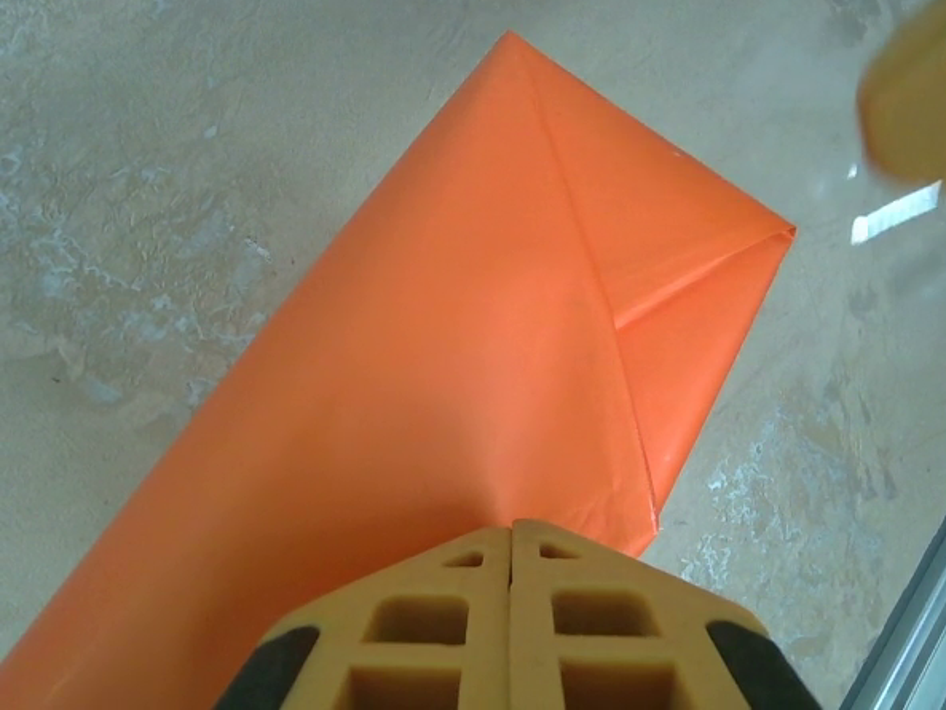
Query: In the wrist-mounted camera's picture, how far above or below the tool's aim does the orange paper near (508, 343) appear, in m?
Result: Up: 0.027 meters
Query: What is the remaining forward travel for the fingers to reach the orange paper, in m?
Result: 0.016 meters
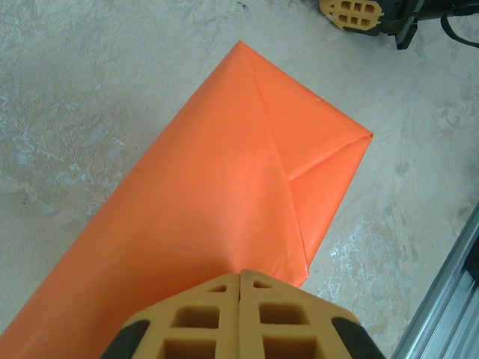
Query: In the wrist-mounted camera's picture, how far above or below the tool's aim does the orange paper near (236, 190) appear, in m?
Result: Up: 0.026 meters
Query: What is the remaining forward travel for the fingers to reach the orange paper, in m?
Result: 0.015 meters
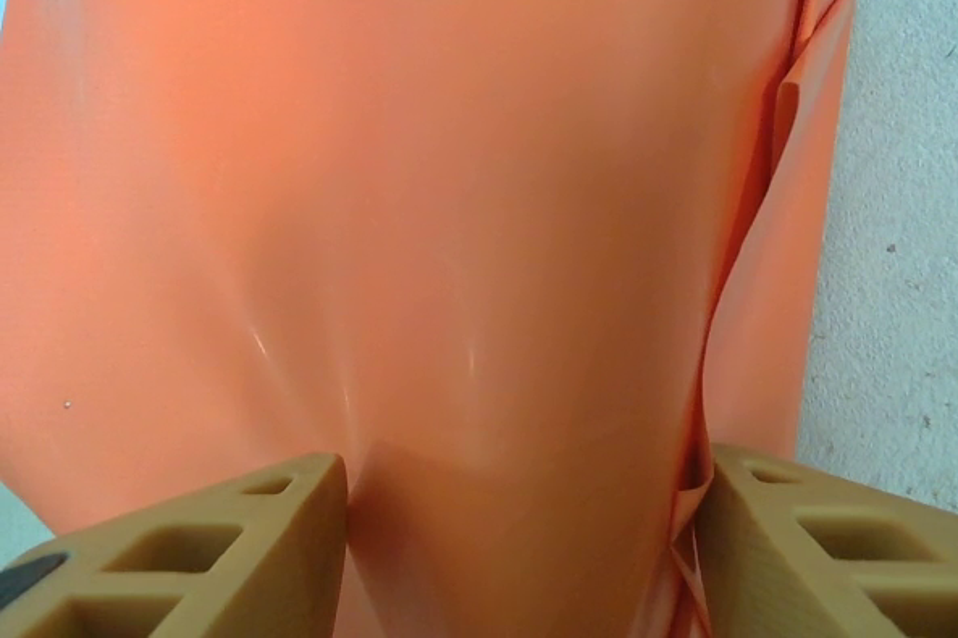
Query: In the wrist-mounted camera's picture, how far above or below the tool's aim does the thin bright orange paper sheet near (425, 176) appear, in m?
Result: Up: 0.038 meters
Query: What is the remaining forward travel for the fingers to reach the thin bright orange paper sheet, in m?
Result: 0.026 meters
